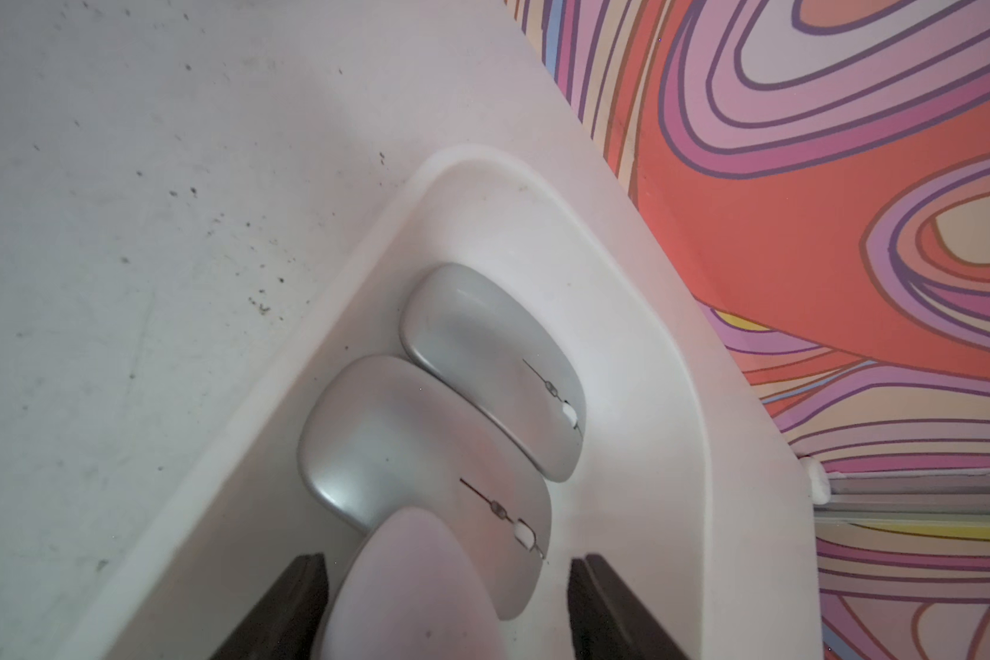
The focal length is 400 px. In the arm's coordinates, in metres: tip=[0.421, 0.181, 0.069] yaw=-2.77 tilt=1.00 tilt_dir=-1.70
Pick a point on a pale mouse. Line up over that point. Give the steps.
Pale mouse: at (406, 614)
Spot straight below the gripper: (360, 559)
Gap right in the image ≈ -0.017 m, after correcting for the viewing angle (in raw pixels, the point is right of the landing spot)
Gap up in the image ≈ -0.004 m
Image right, in the arm's axes = (cos(yaw), sin(yaw)) = (cos(-2.77), sin(-2.77)) = (-0.932, -0.363)
Image up, in the arm's axes = (-sin(yaw), cos(yaw)) = (0.363, -0.932)
Move = gap right * image right + gap up * image up = -0.017 * (-0.932, -0.363) + (-0.004) * (0.363, -0.932) = (0.014, 0.010) m
Target = tip + move = (0.421, 0.181) + (0.014, 0.010) = (0.435, 0.191) m
Distance to move = sqrt(0.014^2 + 0.010^2) = 0.017 m
Already lined up (within 0.02 m)? 0.017 < 0.02, so yes
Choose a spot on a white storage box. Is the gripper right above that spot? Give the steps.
White storage box: at (460, 177)
Spot straight below the gripper: (360, 559)
Gap right in the image ≈ 0.000 m
Gap up in the image ≈ 0.117 m
Image right, in the arm's axes = (cos(yaw), sin(yaw)) = (cos(-2.77), sin(-2.77)) = (-0.932, -0.363)
Image up, in the arm's axes = (-sin(yaw), cos(yaw)) = (0.363, -0.932)
Move = gap right * image right + gap up * image up = 0.000 * (-0.932, -0.363) + 0.117 * (0.363, -0.932) = (0.042, -0.109) m
Target = tip + move = (0.421, 0.181) + (0.042, -0.109) = (0.463, 0.072) m
Distance to move = sqrt(0.042^2 + (-0.109)^2) = 0.117 m
Lined up (within 0.02 m)? 0.117 >= 0.02, so no
